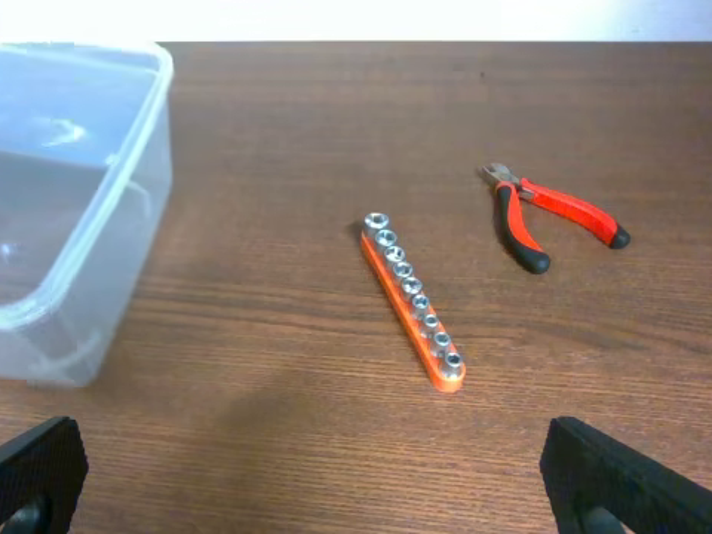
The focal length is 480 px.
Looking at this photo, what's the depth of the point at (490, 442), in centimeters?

about 23.5 cm

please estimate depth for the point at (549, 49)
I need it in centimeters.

about 55.2 cm

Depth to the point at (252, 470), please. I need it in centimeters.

about 21.9 cm

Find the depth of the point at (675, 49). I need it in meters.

about 0.552 m

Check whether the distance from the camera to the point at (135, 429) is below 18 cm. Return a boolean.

false

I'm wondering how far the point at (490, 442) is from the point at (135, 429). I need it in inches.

about 6.8 in

